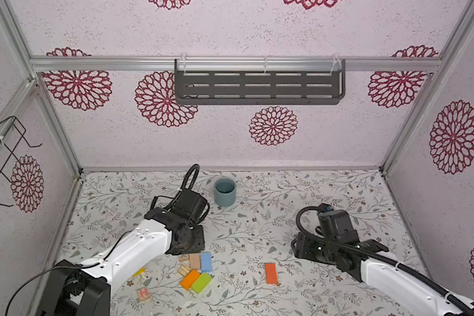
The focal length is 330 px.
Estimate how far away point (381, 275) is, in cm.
57.5
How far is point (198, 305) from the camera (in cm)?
90.8
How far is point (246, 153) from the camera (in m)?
1.246
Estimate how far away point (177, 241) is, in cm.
65.1
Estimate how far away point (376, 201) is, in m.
1.145
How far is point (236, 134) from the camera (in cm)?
118.0
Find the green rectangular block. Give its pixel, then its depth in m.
(199, 285), 0.936 m
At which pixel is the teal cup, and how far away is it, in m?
(224, 194), 1.104 m
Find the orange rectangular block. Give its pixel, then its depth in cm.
(192, 276), 95.6 cm
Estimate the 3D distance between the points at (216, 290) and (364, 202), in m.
0.610
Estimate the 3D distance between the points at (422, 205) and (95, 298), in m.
1.070
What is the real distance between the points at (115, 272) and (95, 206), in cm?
69.7
